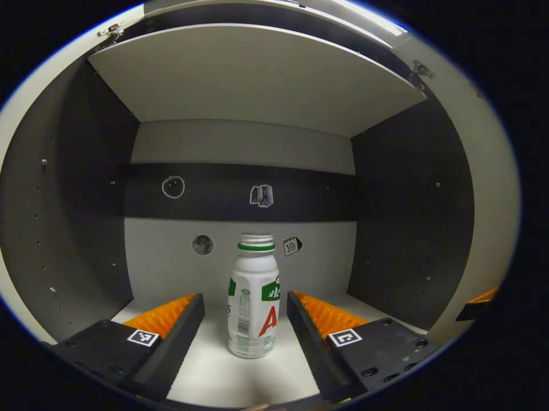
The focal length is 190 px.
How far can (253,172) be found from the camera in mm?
321

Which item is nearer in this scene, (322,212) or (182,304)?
(182,304)

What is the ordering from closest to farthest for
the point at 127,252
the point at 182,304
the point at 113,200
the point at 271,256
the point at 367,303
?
the point at 182,304
the point at 271,256
the point at 113,200
the point at 127,252
the point at 367,303

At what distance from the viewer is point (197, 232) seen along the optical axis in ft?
0.959

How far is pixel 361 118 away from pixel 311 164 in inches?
6.15

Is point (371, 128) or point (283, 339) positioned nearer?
point (283, 339)

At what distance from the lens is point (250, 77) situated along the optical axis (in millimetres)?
197

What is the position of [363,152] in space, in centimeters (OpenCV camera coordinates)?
(20.3, -13.1, 35.9)

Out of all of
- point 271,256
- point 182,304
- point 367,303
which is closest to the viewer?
point 182,304

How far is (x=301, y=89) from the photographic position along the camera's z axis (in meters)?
0.229

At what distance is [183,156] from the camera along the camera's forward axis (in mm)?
288

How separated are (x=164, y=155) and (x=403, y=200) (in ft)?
1.429

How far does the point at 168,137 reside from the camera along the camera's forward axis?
0.917 feet

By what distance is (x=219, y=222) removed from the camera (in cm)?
30.3

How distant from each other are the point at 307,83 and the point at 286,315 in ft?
1.509

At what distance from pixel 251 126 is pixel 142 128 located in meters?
0.225

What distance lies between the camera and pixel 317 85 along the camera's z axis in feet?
0.701

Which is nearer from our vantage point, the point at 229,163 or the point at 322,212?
the point at 229,163

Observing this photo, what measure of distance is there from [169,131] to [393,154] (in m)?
0.424

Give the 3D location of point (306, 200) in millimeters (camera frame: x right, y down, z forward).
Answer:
(63, -11, 351)

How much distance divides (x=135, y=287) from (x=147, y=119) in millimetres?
394

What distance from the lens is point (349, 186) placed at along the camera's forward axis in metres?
0.381

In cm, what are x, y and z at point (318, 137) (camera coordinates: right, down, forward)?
(10.0, -16.5, 36.3)
